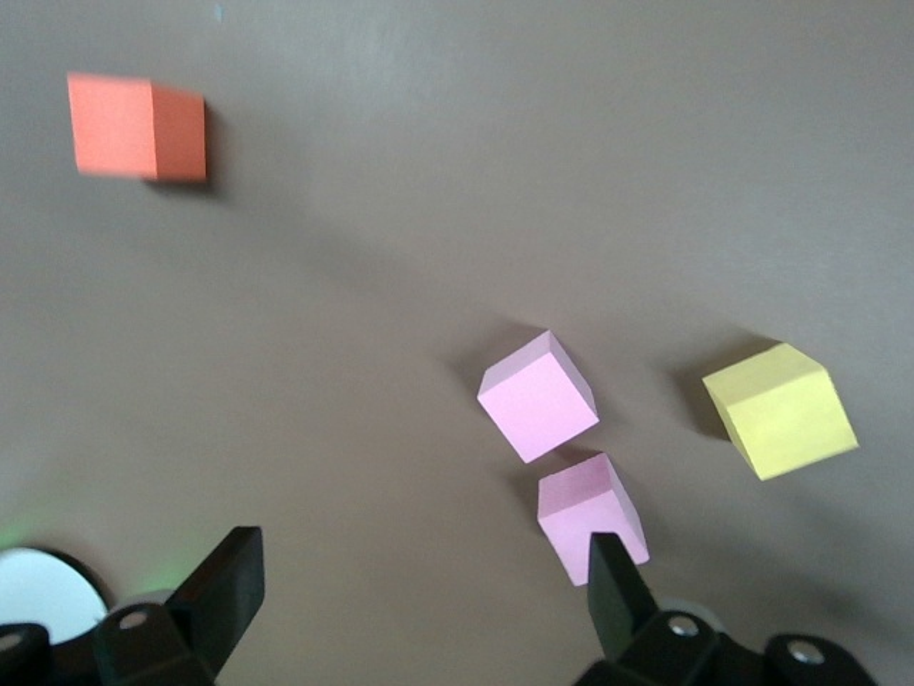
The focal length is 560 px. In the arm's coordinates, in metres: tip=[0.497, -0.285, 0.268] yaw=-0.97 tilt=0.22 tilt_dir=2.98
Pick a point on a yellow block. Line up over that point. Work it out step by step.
Yellow block: pixel (779, 408)
Going straight down, the gripper lands at: (502, 340)
Offset right in the picture ≈ 0.184 m
Offset up in the picture ≈ -0.028 m
Picture right, in the arm's axes = (cos(yaw), sin(yaw)) = (cos(-0.97), sin(-0.97)) = (0.565, -0.825)
Picture up, in the arm's axes = (-sin(yaw), cos(yaw)) = (0.825, 0.565)
Move = offset right × picture right + offset up × picture up = 0.184 × (0.565, -0.825) + (-0.028) × (0.825, 0.565) = (0.081, -0.168) m
New position = tip + move = (0.497, -0.285) + (0.081, -0.168) = (0.578, -0.453) m
Length of the move = √(0.081² + (-0.168)²) = 0.187 m
Lined up before moving (within 0.02 m)? 0.187 ≥ 0.02, so no
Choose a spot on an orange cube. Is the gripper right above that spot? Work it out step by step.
Orange cube: pixel (137, 126)
Going straight down, the gripper lands at: (502, 340)
Offset right in the picture ≈ -0.242 m
Offset up in the picture ≈ 0.162 m
Picture right, in the arm's axes = (cos(yaw), sin(yaw)) = (cos(-0.97), sin(-0.97)) = (0.565, -0.825)
Picture up, in the arm's axes = (-sin(yaw), cos(yaw)) = (0.825, 0.565)
Move = offset right × picture right + offset up × picture up = -0.242 × (0.565, -0.825) + 0.162 × (0.825, 0.565) = (-0.003, 0.291) m
New position = tip + move = (0.497, -0.285) + (-0.003, 0.291) = (0.494, 0.006) m
Length of the move = √((-0.003)² + 0.291²) = 0.291 m
Lined up (within 0.02 m)? 0.291 ≥ 0.02, so no
